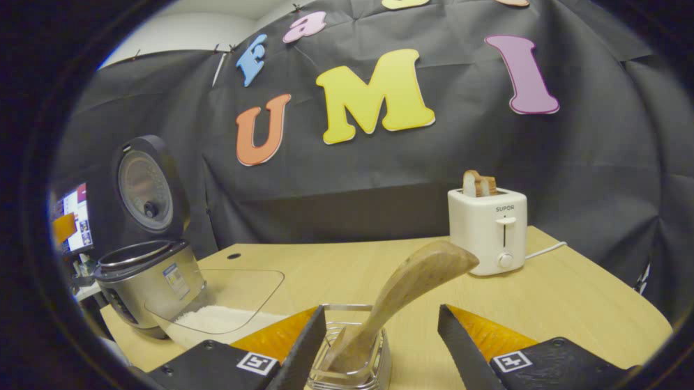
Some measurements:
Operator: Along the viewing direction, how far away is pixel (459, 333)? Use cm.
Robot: 8.9 centimetres
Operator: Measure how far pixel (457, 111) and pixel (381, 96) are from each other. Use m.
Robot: 0.226 metres
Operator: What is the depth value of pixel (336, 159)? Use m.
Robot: 0.679 metres
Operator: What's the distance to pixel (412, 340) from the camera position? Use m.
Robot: 0.218 metres
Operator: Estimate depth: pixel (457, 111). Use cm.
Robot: 48.4 centimetres
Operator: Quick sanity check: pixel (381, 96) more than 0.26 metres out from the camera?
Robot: yes
